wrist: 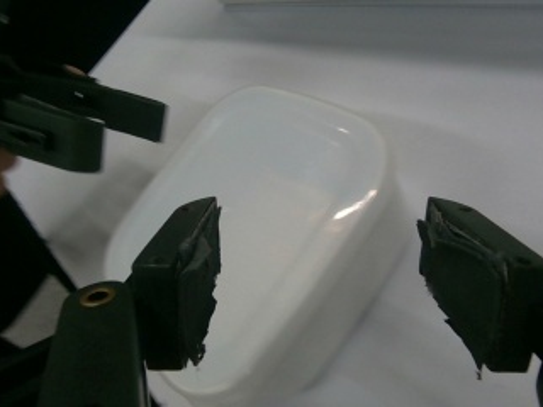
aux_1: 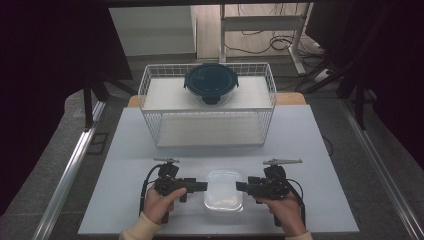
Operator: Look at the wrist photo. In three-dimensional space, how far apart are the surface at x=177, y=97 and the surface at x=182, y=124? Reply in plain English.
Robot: I'd say 42 mm.
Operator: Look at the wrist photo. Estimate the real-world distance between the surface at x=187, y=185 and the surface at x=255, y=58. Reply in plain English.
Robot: Approximately 177 mm.
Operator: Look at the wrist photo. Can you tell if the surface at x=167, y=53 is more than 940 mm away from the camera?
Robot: no
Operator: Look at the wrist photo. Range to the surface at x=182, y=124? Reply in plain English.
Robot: 324 mm from the camera.
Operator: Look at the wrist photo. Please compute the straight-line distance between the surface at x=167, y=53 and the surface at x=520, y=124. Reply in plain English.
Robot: That's roughly 348 mm.
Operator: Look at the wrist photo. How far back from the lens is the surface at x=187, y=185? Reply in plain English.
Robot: 184 mm from the camera.
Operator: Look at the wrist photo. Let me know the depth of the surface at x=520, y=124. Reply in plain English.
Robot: Looks like 177 mm.
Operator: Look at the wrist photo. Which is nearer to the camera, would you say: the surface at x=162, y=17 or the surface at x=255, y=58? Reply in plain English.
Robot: That's the surface at x=255, y=58.
